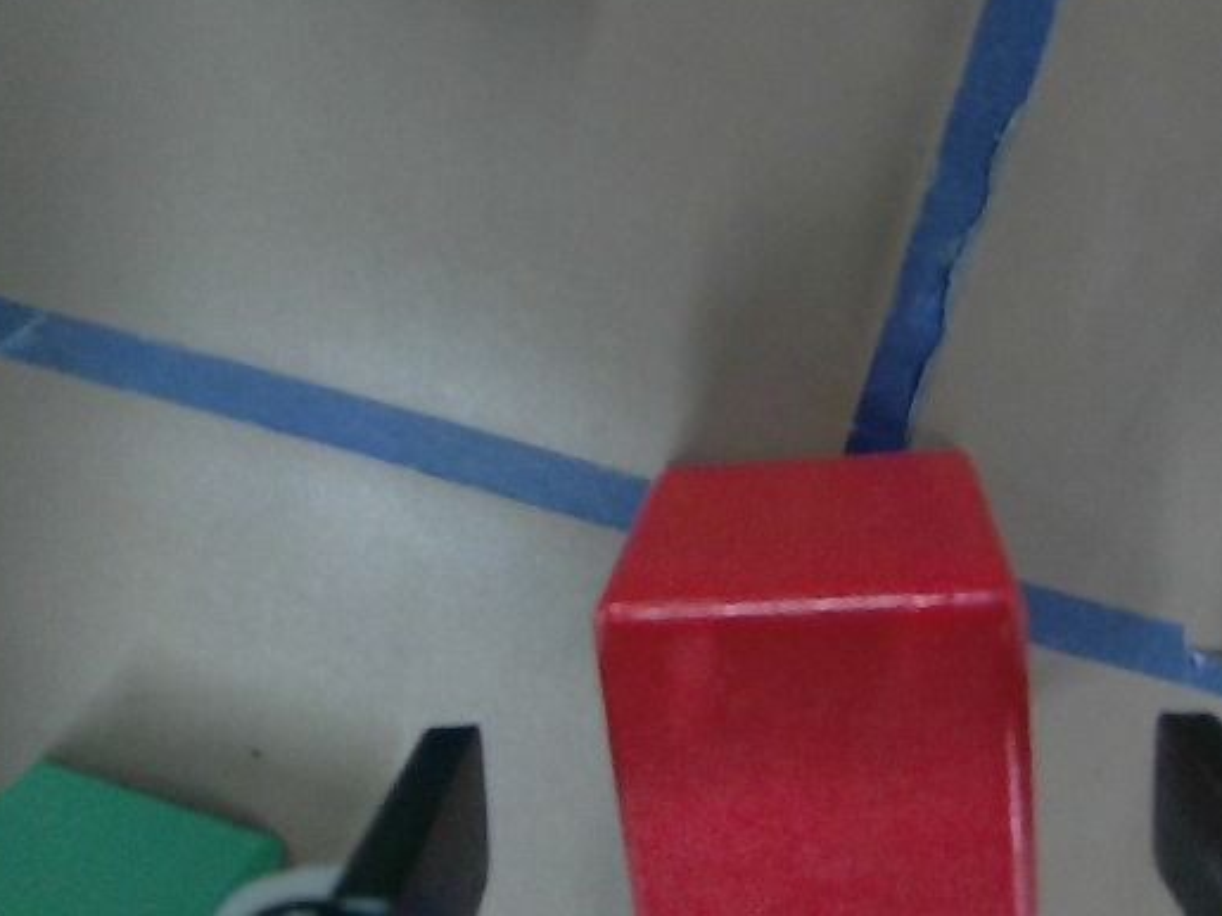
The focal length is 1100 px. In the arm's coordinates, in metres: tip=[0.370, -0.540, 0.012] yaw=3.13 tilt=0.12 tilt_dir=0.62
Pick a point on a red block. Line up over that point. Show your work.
Red block: at (810, 705)
Going straight down, the gripper lands at: (812, 743)
Error right in the image ≈ 0.001 m
Error up in the image ≈ 0.023 m
Image right, in the arm's axes = (cos(yaw), sin(yaw)) = (cos(3.13), sin(3.13)) = (-1.000, 0.012)
Image up, in the arm's axes = (-sin(yaw), cos(yaw)) = (-0.012, -1.000)
Move = error right × image right + error up × image up = 0.001 × (-1.000, 0.012) + 0.023 × (-0.012, -1.000) = (-0.001, -0.023) m
Goal = tip + move = (0.370, -0.540) + (-0.001, -0.023) = (0.369, -0.563) m
Distance to move = √((-0.001)² + (-0.023)²) = 0.023 m
Lined up before the move (within 0.02 m)? 0.023 ≥ 0.02, so no
